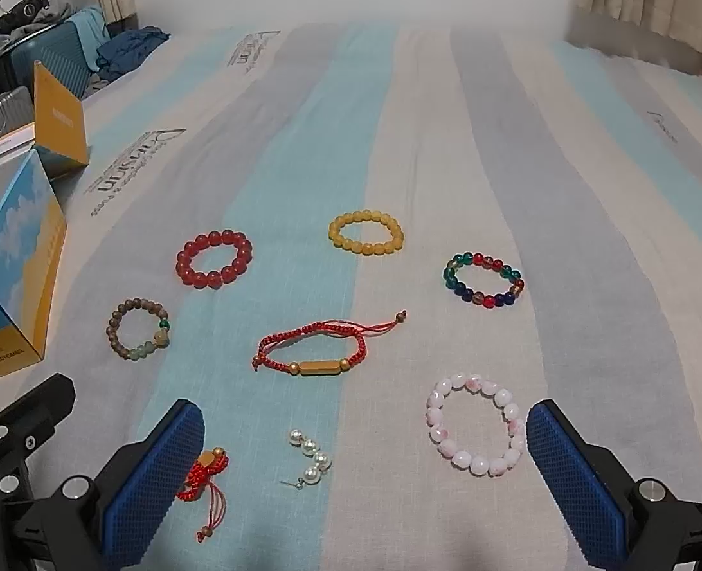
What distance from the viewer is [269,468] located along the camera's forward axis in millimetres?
229

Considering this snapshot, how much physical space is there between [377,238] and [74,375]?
0.996 feet

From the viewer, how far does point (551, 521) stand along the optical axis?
0.19m

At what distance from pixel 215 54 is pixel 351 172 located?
76.3 cm

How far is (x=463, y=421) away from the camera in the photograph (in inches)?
9.66

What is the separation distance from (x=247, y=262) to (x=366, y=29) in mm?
926

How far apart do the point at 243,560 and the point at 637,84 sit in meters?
1.25

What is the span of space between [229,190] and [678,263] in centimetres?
53.5

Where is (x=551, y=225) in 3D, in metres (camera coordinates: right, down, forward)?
(0.214, -0.066, 0.384)

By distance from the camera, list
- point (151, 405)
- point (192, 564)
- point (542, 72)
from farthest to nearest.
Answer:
point (542, 72), point (151, 405), point (192, 564)

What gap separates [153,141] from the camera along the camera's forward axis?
58.3 cm

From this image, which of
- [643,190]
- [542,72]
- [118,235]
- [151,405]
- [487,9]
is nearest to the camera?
[151,405]

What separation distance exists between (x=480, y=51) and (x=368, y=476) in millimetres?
999

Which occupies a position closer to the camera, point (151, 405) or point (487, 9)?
point (151, 405)

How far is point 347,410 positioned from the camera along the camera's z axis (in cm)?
25.6

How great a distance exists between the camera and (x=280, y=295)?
32.8cm

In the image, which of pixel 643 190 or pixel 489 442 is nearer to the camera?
pixel 489 442

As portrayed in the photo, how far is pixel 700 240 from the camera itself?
369 mm

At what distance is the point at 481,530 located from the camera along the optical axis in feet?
0.64

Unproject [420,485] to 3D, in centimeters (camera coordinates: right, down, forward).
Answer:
(4.1, 12.2, 21.8)

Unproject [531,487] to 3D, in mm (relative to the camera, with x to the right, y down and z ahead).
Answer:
(113, 128, 209)

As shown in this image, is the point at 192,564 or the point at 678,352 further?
the point at 678,352

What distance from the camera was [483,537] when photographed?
0.19 meters
